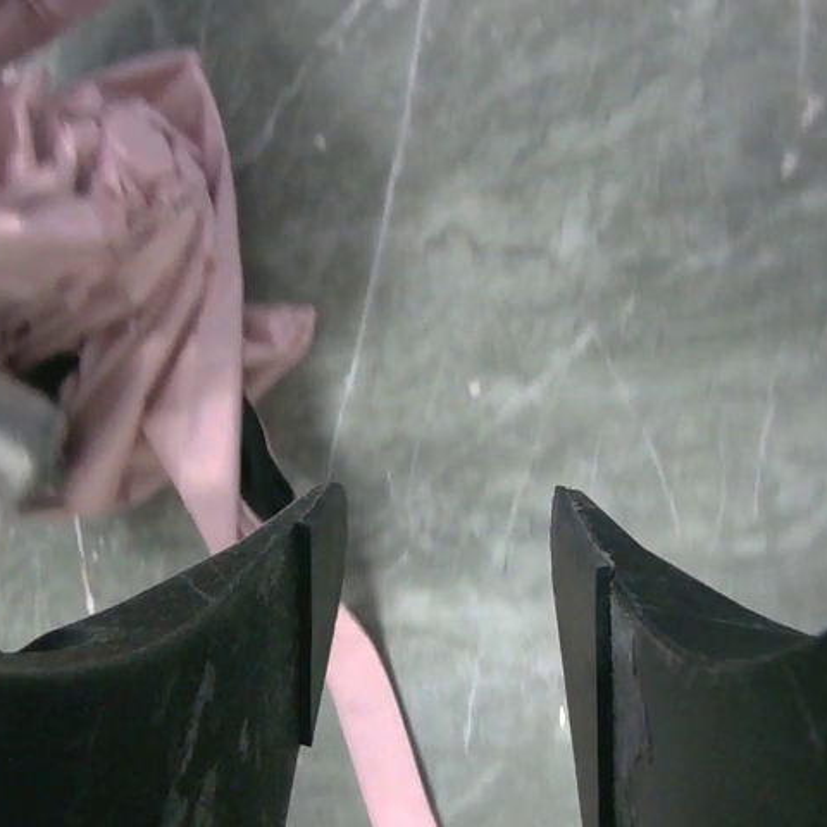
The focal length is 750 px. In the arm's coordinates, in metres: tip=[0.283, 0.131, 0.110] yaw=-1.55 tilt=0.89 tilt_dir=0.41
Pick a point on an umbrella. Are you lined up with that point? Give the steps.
Umbrella: pixel (78, 224)
Going straight down, the gripper lands at: (594, 449)
Offset right in the picture ≈ -0.124 m
Offset up in the picture ≈ 0.067 m
Picture right, in the arm's axes = (cos(yaw), sin(yaw)) = (cos(-1.55), sin(-1.55)) = (0.021, -1.000)
Picture up, in the arm's axes = (-sin(yaw), cos(yaw)) = (1.000, 0.021)
Move = offset right · picture right + offset up · picture up = -0.124 · (0.021, -1.000) + 0.067 · (1.000, 0.021) = (0.064, 0.125) m
New position = tip + move = (0.283, 0.131) + (0.064, 0.125) = (0.347, 0.256) m
Length of the move = √(0.064² + 0.125²) = 0.140 m
Lined up (within 0.02 m)? 0.140 ≥ 0.02, so no
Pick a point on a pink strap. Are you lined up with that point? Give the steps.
Pink strap: pixel (374, 733)
Going straight down, the gripper lands at: (594, 449)
Offset right in the picture ≈ -0.086 m
Offset up in the picture ≈ -0.114 m
Picture right, in the arm's axes = (cos(yaw), sin(yaw)) = (cos(-1.55), sin(-1.55)) = (0.021, -1.000)
Picture up, in the arm's axes = (-sin(yaw), cos(yaw)) = (1.000, 0.021)
Move = offset right · picture right + offset up · picture up = -0.086 · (0.021, -1.000) + (-0.114) · (1.000, 0.021) = (-0.116, 0.084) m
New position = tip + move = (0.283, 0.131) + (-0.116, 0.084) = (0.167, 0.215) m
Length of the move = √((-0.116)² + 0.084²) = 0.143 m
Lined up (within 0.02 m)? 0.143 ≥ 0.02, so no
